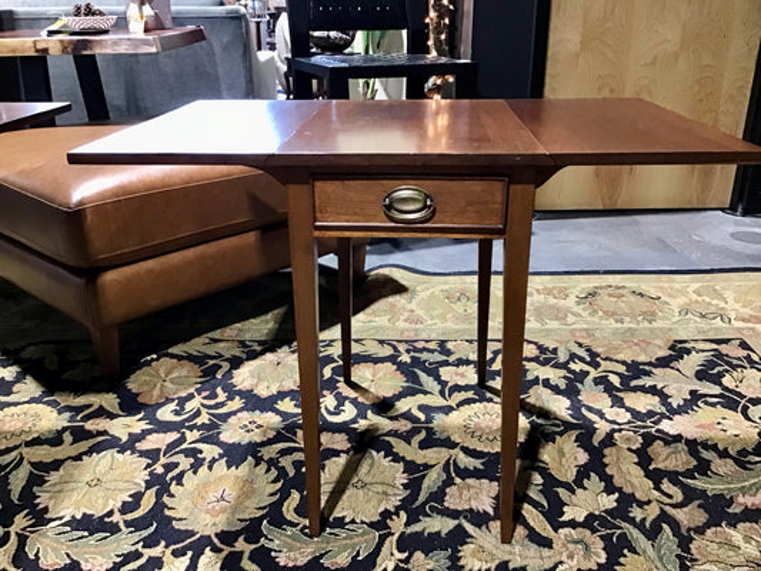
does point x=324, y=169 sit closer to the lens than point x=32, y=477 does
yes
Where along the depth axis is the oval brass handle, counting from the camera? Measure in feet. No need to be exact. Number only.
6
Quick check: how far is point x=750, y=424 from the table drawer located at x=410, y=203? Measure in feet. No need to be exact. Number only.
3
What's the depth to the table drawer? Measure in feet. No need to be exact. Number only.
6
Looking at this photo, what's the depth of point x=677, y=467? Measure in feet. No need to be exact. Number only.
7
Estimate depth: point x=750, y=424. Measure in feet. No need to be exact. Number only.
8
